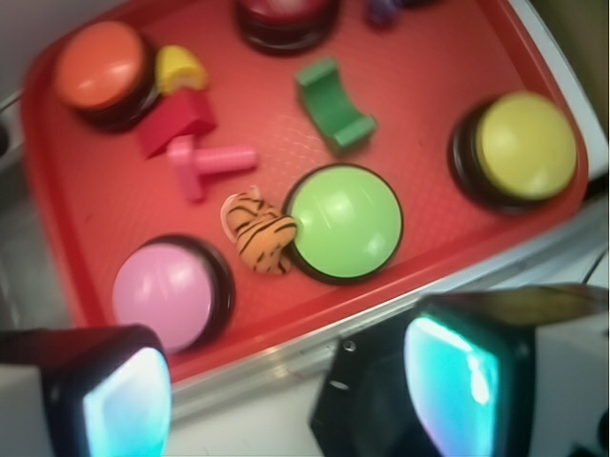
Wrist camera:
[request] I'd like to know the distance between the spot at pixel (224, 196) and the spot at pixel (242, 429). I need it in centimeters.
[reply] roughly 17.4 centimeters
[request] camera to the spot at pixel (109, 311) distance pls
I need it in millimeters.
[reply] roughly 236 millimeters
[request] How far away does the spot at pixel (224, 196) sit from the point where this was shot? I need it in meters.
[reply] roughly 0.241 meters
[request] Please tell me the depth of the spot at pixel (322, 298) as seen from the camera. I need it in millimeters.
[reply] roughly 227 millimeters
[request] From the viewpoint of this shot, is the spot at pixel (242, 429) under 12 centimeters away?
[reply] no
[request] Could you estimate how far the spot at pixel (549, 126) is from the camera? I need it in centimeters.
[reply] roughly 19.6 centimeters
